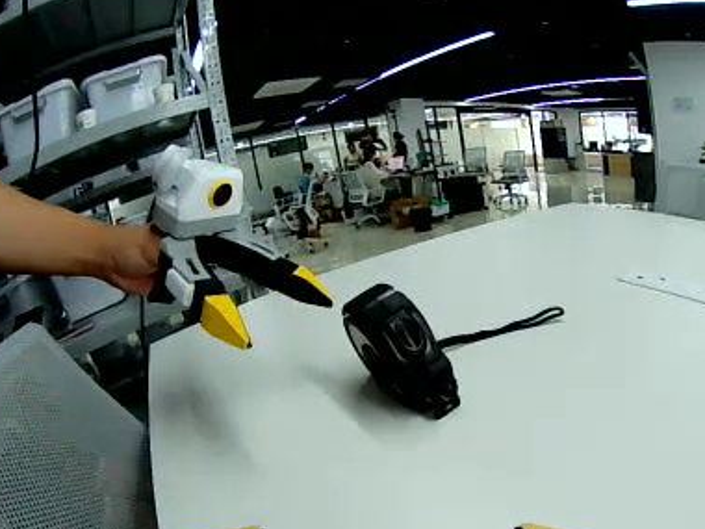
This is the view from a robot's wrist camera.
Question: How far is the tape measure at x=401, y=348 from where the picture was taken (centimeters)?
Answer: Close to 26 centimeters.

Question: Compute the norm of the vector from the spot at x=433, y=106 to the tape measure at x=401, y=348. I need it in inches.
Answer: Best guess: 246 inches.

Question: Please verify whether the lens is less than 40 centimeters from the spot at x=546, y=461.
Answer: yes

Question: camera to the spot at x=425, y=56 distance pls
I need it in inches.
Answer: Around 189 inches.

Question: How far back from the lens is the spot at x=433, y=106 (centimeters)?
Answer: It's about 583 centimeters away.

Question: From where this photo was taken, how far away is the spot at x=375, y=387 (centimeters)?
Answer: Around 33 centimeters.

